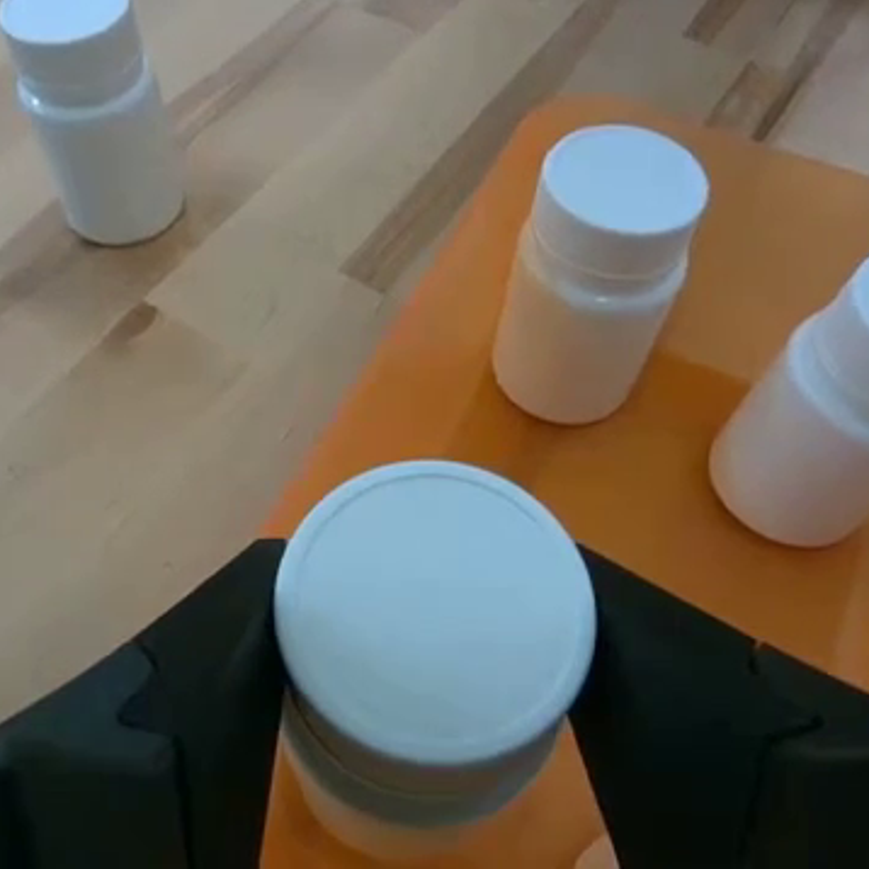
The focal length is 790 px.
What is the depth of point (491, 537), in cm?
9.1
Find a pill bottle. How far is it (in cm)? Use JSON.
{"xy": [433, 632], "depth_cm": 8.4}
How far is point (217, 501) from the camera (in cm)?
21.2
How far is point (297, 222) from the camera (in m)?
0.266
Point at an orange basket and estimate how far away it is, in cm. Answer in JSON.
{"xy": [401, 411], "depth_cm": 22.6}
